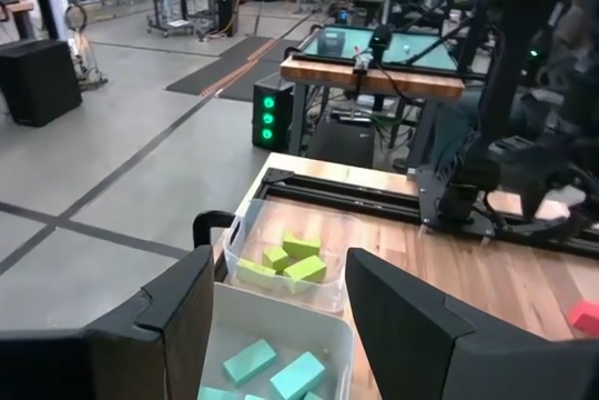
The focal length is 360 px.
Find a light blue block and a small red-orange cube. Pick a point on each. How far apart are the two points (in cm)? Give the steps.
Light blue block: at (251, 361), depth ≈ 43.3 cm
Small red-orange cube: at (589, 318), depth ≈ 49.7 cm
Gap in the image plane ≈ 47.2 cm
Depth gap = 49.7 − 43.3 = 6.4 cm
Total distance = √(gap in the image plane² + depth gap²) = √(47.2² + 6.4²) = 47.6 cm
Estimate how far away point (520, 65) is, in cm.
48.8
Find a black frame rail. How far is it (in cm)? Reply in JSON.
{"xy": [347, 198], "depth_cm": 74.0}
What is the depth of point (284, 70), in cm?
172.8
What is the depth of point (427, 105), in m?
1.66
